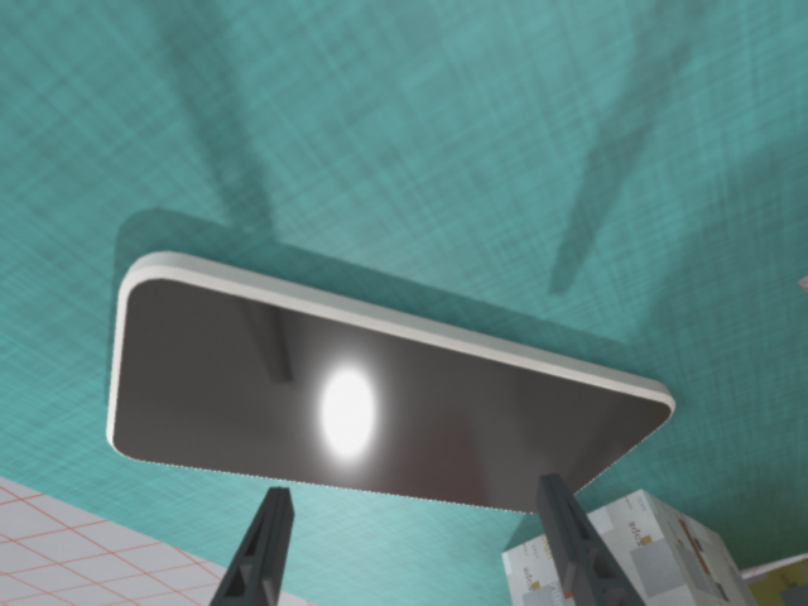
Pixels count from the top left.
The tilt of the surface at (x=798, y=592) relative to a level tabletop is 60 degrees.
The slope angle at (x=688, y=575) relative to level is 89 degrees.
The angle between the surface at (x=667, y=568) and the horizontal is 90 degrees.
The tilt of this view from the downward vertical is 42 degrees.
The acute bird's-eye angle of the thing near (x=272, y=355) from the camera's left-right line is 24 degrees.
